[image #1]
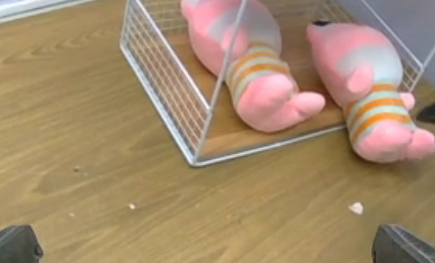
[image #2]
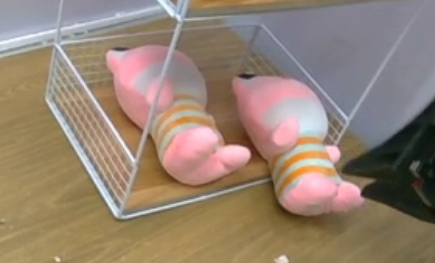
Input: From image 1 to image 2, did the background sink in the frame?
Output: yes
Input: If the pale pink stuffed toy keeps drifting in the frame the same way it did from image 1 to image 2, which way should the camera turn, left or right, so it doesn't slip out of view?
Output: left
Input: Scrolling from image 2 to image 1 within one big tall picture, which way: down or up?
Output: down
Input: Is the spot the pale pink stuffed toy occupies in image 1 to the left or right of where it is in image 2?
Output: right
